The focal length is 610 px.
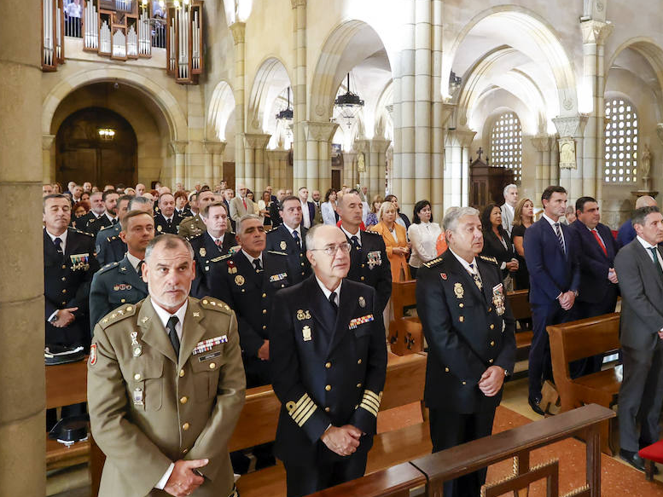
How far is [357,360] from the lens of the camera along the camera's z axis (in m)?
2.49

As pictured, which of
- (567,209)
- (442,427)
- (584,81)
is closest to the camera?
(442,427)

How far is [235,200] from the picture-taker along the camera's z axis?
1193 centimetres

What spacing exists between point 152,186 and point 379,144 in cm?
834

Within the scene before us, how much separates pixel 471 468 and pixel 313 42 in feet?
40.0

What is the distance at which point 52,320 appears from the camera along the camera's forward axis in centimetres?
443

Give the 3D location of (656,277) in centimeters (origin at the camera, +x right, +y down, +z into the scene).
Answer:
(202, 18, 362)

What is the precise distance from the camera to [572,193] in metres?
12.5

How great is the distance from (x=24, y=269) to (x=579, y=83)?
1181cm

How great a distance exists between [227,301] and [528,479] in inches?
81.1

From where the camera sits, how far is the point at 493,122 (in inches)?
899

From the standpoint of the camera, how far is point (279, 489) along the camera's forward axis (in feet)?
9.64

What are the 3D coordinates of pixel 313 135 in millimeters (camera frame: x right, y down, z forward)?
(-344, -2428, 13340)

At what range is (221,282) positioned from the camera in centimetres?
366

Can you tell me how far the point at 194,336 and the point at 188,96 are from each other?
66.6ft

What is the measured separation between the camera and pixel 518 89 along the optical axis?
18777 mm

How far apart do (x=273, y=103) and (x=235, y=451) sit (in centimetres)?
1990

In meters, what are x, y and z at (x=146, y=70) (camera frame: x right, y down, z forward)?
(-5.83, -5.71, 20.41)

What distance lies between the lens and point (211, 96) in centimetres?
2097

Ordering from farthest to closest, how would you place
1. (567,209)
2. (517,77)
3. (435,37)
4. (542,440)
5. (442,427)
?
(517,77), (435,37), (567,209), (442,427), (542,440)

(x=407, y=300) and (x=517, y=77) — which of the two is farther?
(x=517, y=77)

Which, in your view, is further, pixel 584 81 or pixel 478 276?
pixel 584 81

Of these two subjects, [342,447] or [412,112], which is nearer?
[342,447]
